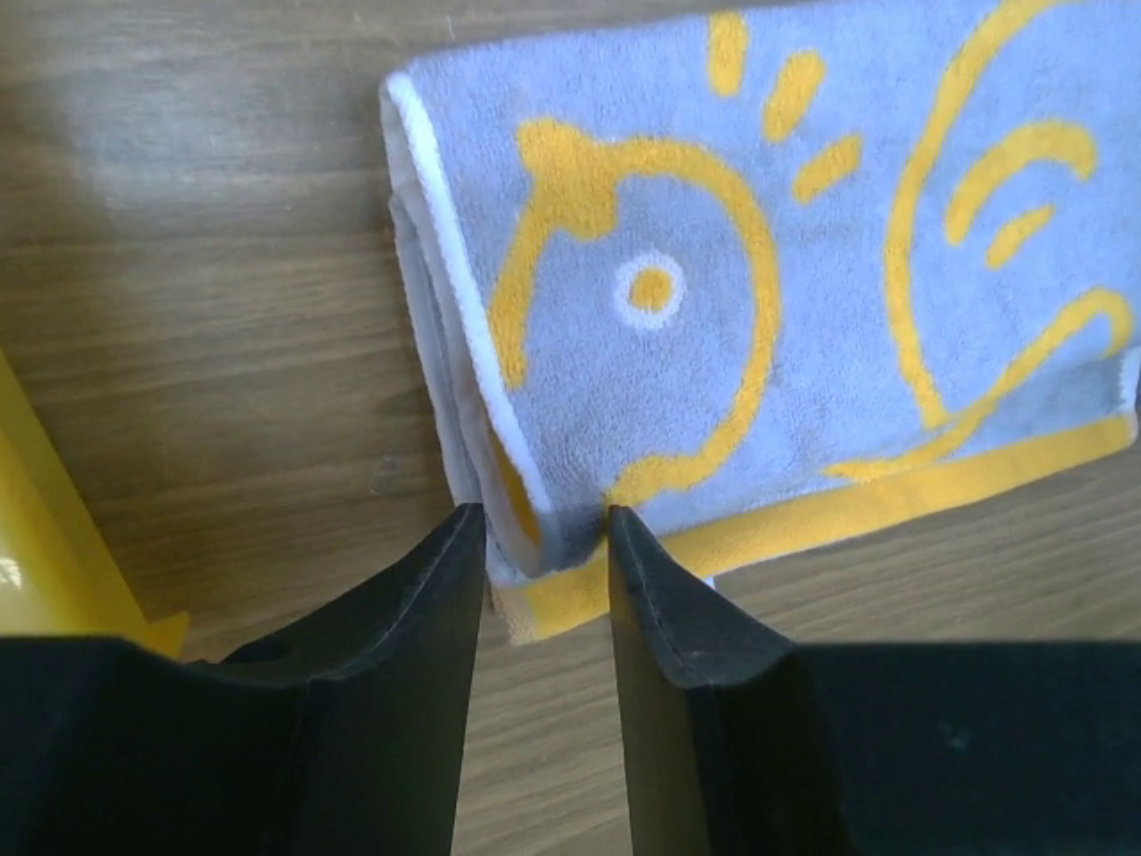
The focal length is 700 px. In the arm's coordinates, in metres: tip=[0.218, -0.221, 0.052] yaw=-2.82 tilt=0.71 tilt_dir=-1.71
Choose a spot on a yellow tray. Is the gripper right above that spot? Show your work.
Yellow tray: pixel (61, 584)
Spot straight below the gripper: (536, 515)
Gap right in the picture ≈ -0.085 m
Gap up in the picture ≈ 0.003 m
Picture right, in the arm's axes = (cos(yaw), sin(yaw)) = (cos(-2.82), sin(-2.82)) = (-0.949, -0.316)
Picture up, in the arm's axes = (-sin(yaw), cos(yaw)) = (0.316, -0.949)
Move = gap right * picture right + gap up * picture up = -0.085 * (-0.949, -0.316) + 0.003 * (0.316, -0.949) = (0.082, 0.024) m
Goal = tip + move = (0.218, -0.221) + (0.082, 0.024) = (0.300, -0.197) m
Length of the move = sqrt(0.082^2 + 0.024^2) = 0.085 m
Lined up (within 0.02 m)? 0.085 >= 0.02, so no
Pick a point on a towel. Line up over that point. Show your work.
Towel: pixel (778, 280)
Spot straight below the gripper: (536, 515)
Gap right in the picture ≈ 0.065 m
Gap up in the picture ≈ 0.049 m
Picture right, in the arm's axes = (cos(yaw), sin(yaw)) = (cos(-2.82), sin(-2.82)) = (-0.949, -0.316)
Picture up, in the arm's axes = (-sin(yaw), cos(yaw)) = (0.316, -0.949)
Move = gap right * picture right + gap up * picture up = 0.065 * (-0.949, -0.316) + 0.049 * (0.316, -0.949) = (-0.046, -0.067) m
Goal = tip + move = (0.218, -0.221) + (-0.046, -0.067) = (0.172, -0.288) m
Length of the move = sqrt((-0.046)^2 + (-0.067)^2) = 0.081 m
Lined up already (within 0.02 m)? 0.081 >= 0.02, so no
